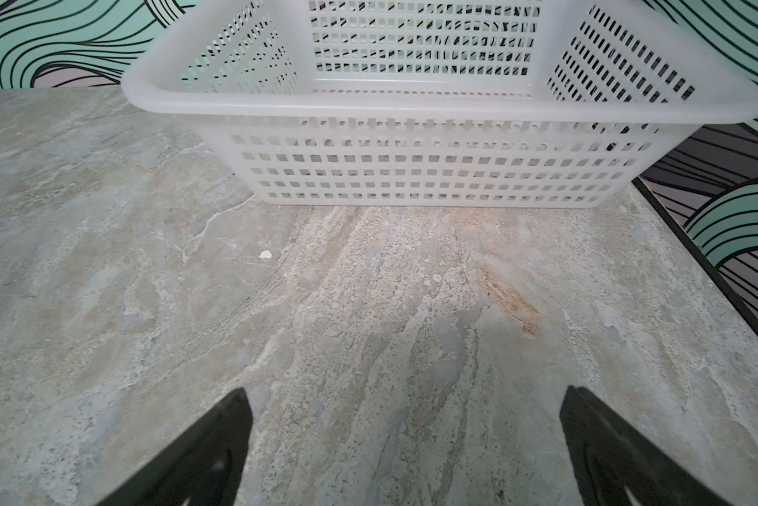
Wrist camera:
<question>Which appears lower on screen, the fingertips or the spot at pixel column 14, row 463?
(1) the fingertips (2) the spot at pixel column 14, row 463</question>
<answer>(2) the spot at pixel column 14, row 463</answer>
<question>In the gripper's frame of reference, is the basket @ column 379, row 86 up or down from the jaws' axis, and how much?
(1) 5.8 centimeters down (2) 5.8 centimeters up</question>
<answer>(2) 5.8 centimeters up</answer>
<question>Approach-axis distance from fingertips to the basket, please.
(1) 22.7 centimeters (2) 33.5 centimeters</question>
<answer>(2) 33.5 centimeters</answer>
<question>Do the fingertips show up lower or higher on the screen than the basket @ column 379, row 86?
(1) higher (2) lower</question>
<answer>(2) lower</answer>
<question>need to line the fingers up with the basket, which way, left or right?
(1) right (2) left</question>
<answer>(2) left</answer>
